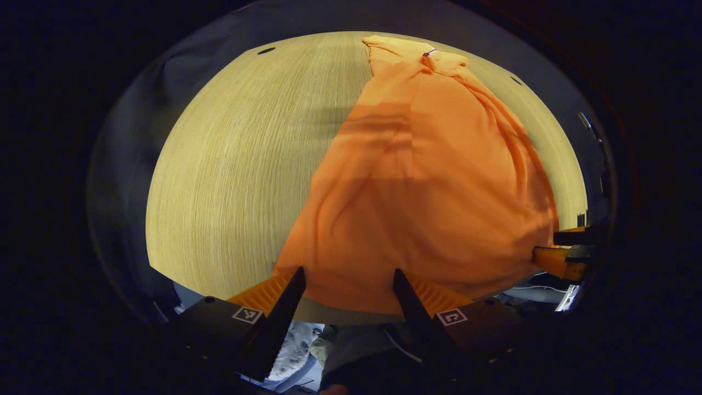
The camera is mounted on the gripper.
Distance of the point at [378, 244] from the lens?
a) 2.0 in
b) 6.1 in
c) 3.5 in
b)
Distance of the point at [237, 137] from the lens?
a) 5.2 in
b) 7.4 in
b)
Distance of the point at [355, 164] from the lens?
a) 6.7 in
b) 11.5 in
a)
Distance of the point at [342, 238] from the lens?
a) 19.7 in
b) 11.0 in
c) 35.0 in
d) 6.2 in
d)
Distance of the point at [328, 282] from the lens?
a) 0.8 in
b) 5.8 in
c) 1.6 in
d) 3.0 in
b)
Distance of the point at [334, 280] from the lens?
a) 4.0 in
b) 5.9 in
b)
